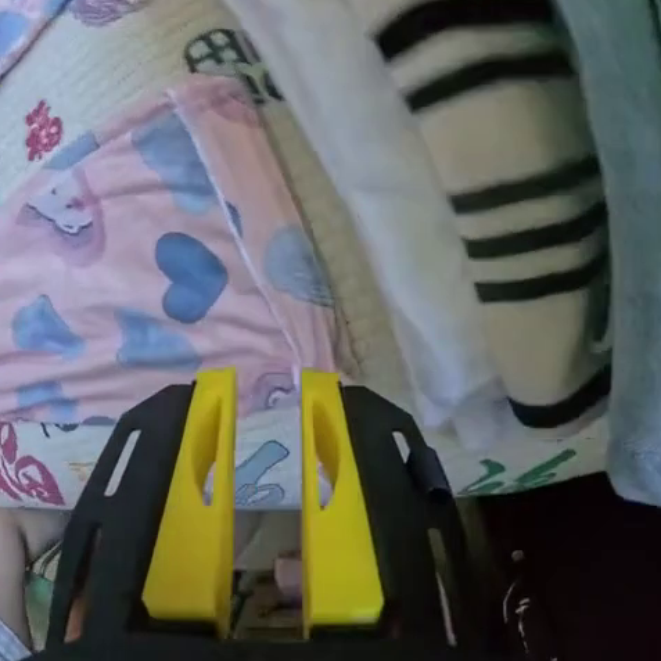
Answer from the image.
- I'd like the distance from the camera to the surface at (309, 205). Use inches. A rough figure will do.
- 9 in.
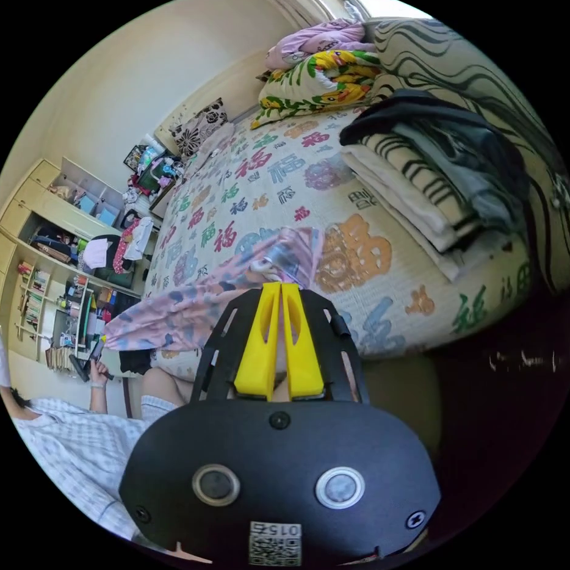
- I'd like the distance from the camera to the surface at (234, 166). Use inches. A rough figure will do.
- 30 in.
